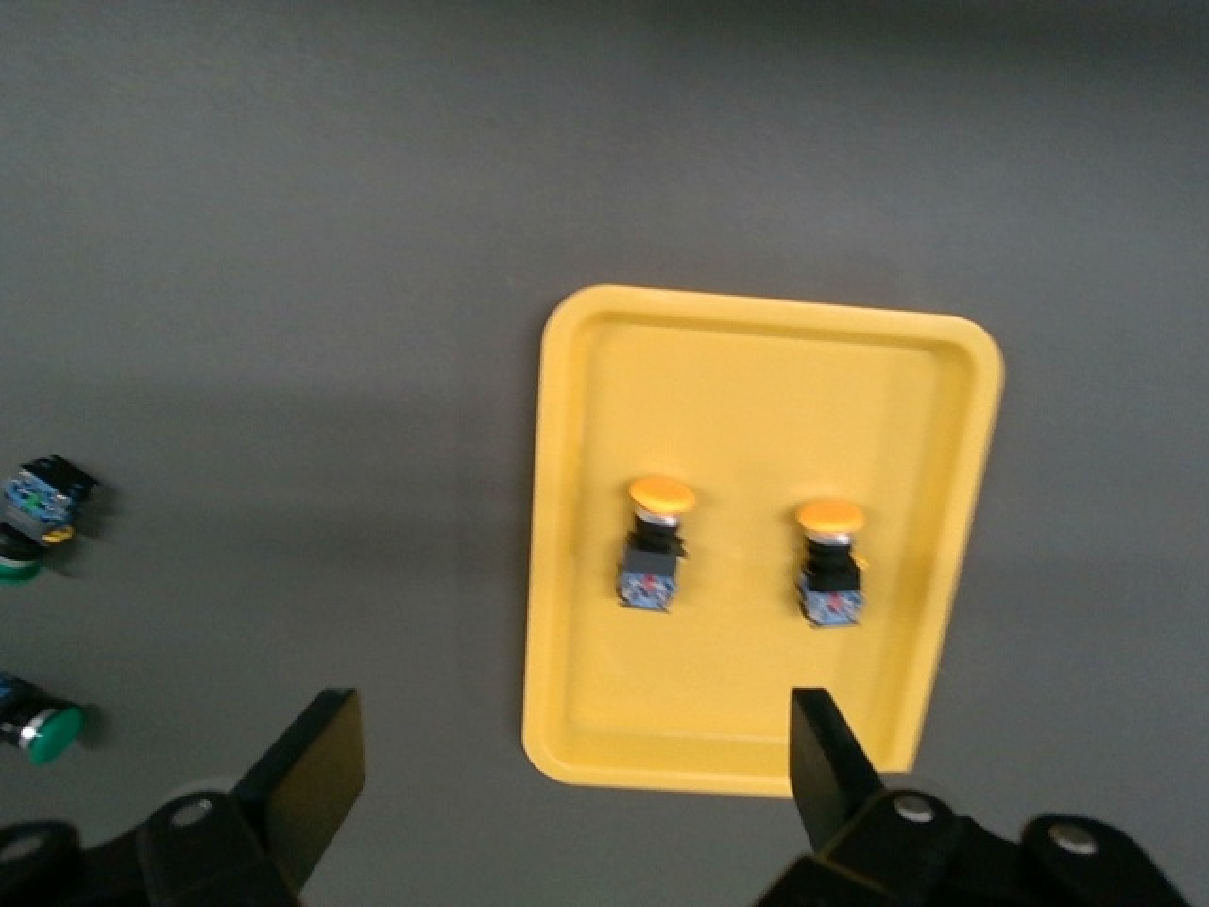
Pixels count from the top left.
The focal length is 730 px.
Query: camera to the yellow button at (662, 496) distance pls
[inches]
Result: approx. 17.6 in
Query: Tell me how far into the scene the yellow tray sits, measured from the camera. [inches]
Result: approx. 17.9 in
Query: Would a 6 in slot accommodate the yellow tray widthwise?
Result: no
